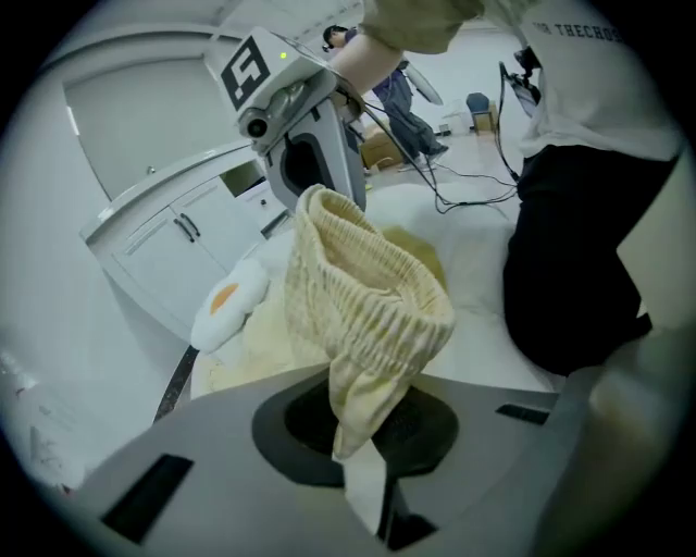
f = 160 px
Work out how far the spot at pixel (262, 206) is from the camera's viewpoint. Close to 33.1 inches.
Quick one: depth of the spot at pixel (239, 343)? The depth is 13.2 inches.
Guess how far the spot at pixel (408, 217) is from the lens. Somewhere near 14.5 inches.
